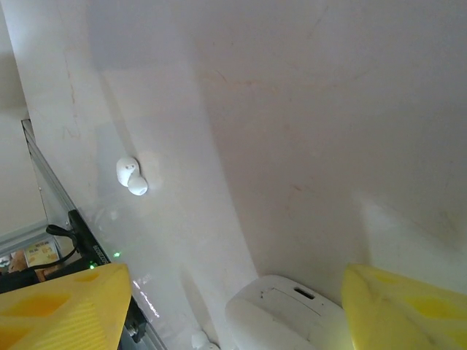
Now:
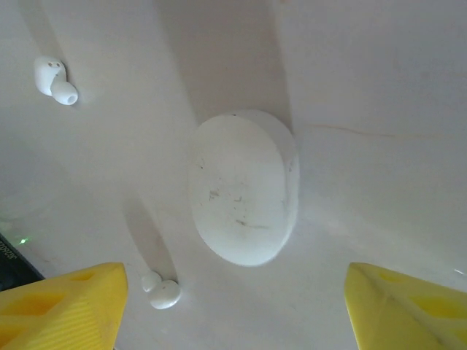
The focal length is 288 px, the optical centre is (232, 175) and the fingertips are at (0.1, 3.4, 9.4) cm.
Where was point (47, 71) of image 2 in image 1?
[124, 172]
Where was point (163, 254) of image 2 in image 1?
[209, 323]
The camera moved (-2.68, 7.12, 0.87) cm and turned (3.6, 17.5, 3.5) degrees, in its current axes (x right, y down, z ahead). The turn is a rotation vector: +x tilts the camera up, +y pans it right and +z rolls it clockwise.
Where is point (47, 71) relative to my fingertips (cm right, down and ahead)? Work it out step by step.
Match in image 1: (124, 172)
Lens distortion: small
Corrected for the turn = (124, 172) rotated by (-3.6, -17.5, -3.5) degrees = (7, 202)
Shift in y = 202 - 71 = 131 px
Pixels from centre = 202 - 175 = 27 px
Depth = (focal length * move down - pixels from centre * move ahead) / shift = (288 * 7.12 - 27 * 0.87) / 131 = (2050.56 - 23.49) / 131 = 2027.07 / 131 = 15.5 cm
Right of the camera ≈ -10.1 cm
Down from the camera ≈ -5.7 cm
Offset = (right, down, depth) - fingertips = (-10.1, -5.7, 15.5) - (0.1, 3.4, 9.4) = (-10.2, -9.1, 6.1) cm
Between the fingers? no
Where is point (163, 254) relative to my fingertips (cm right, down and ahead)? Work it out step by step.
Match in image 1: (209, 323)
Lens distortion: small
Corrected for the turn = (209, 323) rotated by (-3.6, -17.5, -3.5) degrees = (124, 363)
Shift in y = 363 - 254 = 109 px
Pixels from centre = 363 - 175 = 188 px
Depth = (focal length * move down - pixels from centre * move ahead) / shift = (288 * 7.12 - 188 * 0.87) / 109 = (2050.56 - 163.56) / 109 = 1887 / 109 = 17.3 cm
Right of the camera = (x - centre x) * depth / focal length = (163 - 232) * 17.3 / 288 = -4.1 cm
Down from the camera = (y - centre y) * depth / focal length = (254 - 175) * 17.3 / 288 = 4.7 cm
Offset = (right, down, depth) - fingertips = (-4.1, 4.7, 17.3) - (0.1, 3.4, 9.4) = (-4.2, 1.3, 7.9) cm
Between the fingers? no
